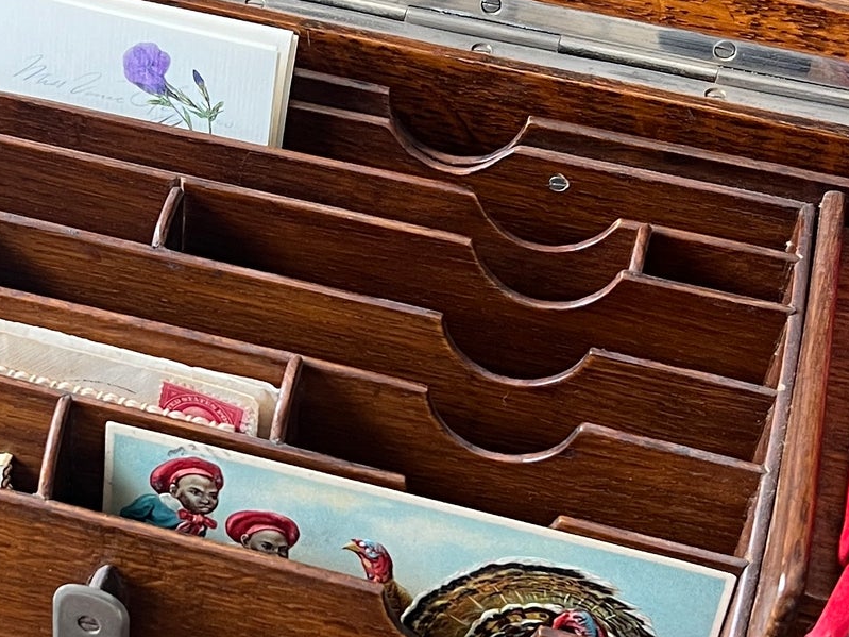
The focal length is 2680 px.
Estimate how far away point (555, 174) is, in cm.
65.0
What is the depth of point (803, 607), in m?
0.520
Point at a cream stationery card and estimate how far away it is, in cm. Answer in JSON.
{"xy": [15, 34], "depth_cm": 67.2}
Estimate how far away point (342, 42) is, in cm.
66.3
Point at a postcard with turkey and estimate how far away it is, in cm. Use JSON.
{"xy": [422, 551], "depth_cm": 58.5}
